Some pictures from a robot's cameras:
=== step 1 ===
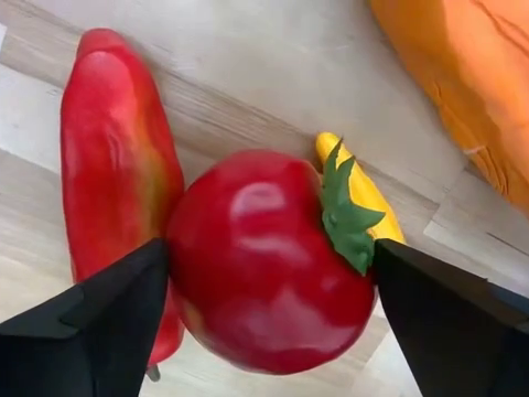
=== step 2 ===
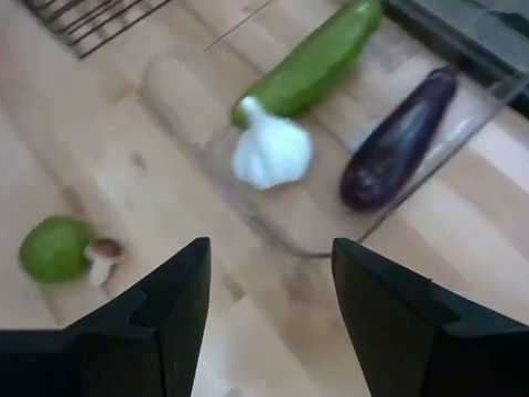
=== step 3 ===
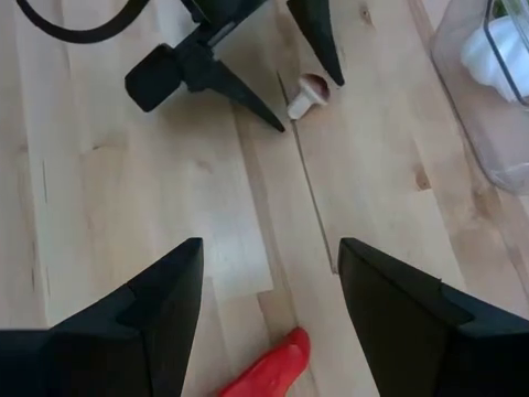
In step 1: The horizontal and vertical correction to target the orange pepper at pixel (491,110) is 68mm right and 42mm up.
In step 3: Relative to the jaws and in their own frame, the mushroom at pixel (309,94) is 35mm right, 34mm up and 179mm forward.
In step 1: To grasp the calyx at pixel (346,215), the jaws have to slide right.
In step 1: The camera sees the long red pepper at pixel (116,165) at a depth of 115mm.
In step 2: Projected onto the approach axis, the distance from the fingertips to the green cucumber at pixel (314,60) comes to 211mm.
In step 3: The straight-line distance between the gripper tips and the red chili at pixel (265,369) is 149mm.
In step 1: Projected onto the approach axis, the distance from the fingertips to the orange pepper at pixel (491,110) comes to 21mm.
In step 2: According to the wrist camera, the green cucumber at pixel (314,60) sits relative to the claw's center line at 57mm up.
